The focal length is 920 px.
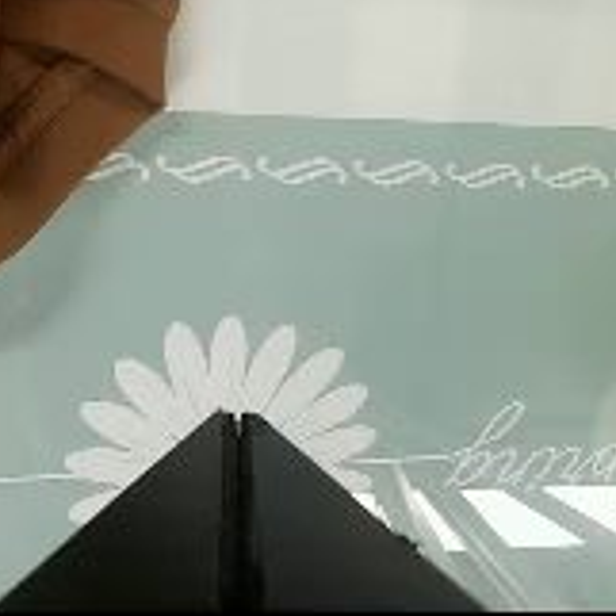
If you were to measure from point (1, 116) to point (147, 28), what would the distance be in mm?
52

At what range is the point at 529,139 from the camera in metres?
0.340

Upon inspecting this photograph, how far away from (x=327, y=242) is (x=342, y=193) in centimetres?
1.9

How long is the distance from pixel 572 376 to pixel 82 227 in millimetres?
204

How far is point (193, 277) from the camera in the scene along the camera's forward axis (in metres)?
0.320

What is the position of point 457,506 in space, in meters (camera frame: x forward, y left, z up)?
(0.383, -0.061, -0.082)

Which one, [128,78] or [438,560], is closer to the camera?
[128,78]

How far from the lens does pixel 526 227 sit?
351 mm

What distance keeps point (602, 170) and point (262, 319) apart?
141 millimetres

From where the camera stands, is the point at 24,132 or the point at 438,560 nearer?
the point at 24,132

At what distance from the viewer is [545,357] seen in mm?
372

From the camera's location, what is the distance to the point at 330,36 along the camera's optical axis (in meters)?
0.307

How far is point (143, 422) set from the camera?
33.2 centimetres

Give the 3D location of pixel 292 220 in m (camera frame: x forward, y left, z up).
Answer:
(0.324, 0.005, 0.031)

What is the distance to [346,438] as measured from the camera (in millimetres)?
358

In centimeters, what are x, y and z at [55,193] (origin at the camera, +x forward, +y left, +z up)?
(28.9, 8.0, 3.7)

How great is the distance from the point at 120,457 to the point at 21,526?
0.145 feet

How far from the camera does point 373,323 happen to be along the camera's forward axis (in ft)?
1.134

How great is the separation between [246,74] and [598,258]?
15.8cm

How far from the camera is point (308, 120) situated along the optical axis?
31.4 centimetres
